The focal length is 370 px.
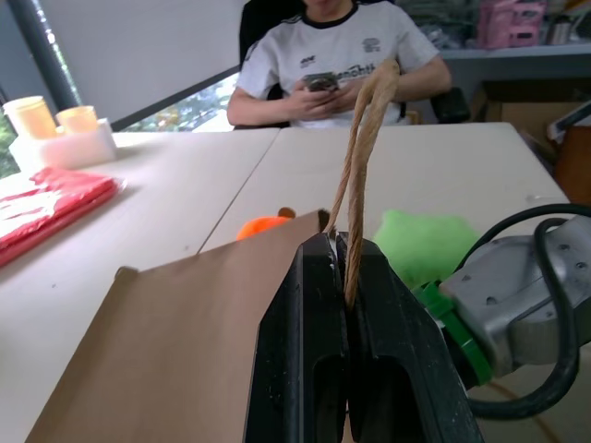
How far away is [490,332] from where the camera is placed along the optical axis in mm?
172

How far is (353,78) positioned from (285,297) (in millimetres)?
1043

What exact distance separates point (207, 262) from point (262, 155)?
0.384 metres

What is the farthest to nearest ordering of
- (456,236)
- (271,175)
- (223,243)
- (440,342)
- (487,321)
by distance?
(271,175)
(223,243)
(456,236)
(487,321)
(440,342)

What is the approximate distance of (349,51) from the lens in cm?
100.8

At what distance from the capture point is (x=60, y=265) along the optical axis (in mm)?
402

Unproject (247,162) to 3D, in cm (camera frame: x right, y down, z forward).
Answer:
(-7.5, -9.8, 58.4)

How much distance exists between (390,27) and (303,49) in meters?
0.245

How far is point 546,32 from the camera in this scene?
1300 millimetres

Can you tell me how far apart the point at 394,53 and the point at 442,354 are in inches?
43.81

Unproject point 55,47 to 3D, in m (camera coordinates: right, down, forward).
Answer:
(-0.566, -0.420, 0.858)

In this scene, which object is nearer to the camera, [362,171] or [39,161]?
[362,171]

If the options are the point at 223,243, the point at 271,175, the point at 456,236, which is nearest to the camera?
the point at 456,236

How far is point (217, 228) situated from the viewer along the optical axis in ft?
1.408

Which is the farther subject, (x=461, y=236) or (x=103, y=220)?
(x=103, y=220)

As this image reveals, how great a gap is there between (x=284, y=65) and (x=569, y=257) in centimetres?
101.9

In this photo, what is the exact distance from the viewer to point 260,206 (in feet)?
1.513

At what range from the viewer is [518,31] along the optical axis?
1.310 m

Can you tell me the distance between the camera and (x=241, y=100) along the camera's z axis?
109.5 centimetres

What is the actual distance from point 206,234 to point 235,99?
796mm

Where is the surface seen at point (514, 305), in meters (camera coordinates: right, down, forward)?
(0.105, 0.039, 0.174)

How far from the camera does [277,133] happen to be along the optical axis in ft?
2.265
